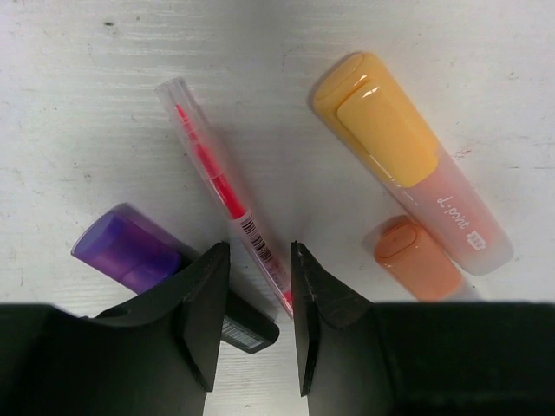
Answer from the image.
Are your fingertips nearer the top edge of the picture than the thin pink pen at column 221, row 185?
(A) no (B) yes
(A) no
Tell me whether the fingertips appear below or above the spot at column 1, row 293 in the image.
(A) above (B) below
(A) above
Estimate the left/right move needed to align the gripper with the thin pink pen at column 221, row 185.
Left by 13mm.
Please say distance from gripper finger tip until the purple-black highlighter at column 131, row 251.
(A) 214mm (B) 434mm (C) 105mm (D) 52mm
(D) 52mm
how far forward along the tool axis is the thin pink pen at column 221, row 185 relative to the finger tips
6mm.
